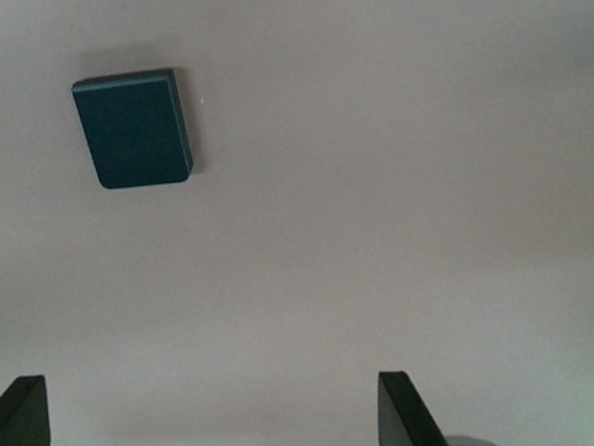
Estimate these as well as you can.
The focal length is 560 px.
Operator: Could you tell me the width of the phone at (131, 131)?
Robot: 0.073 m
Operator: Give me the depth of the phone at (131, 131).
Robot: 0.401 m
